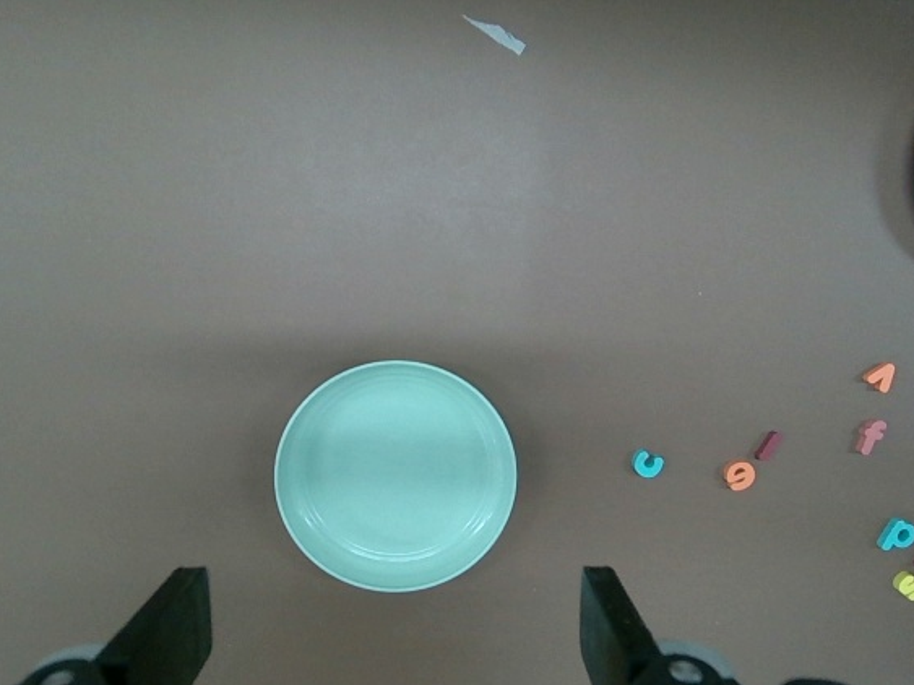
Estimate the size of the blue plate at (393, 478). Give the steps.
Real span ~ 19.6 cm
Edges: (275, 476), (515, 476)
Apparent span = 515 - 275 = 240 px
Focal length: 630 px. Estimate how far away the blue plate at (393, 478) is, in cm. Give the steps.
Distance from the camera = focal length * real span / apparent span = 630 * 19.6 / 240 = 51.5 cm
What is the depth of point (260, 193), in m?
0.50
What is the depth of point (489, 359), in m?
0.53
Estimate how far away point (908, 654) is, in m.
0.59
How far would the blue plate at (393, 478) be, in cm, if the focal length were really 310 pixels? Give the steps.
Distance from the camera = focal length * real span / apparent span = 310 * 19.6 / 240 = 25.3 cm
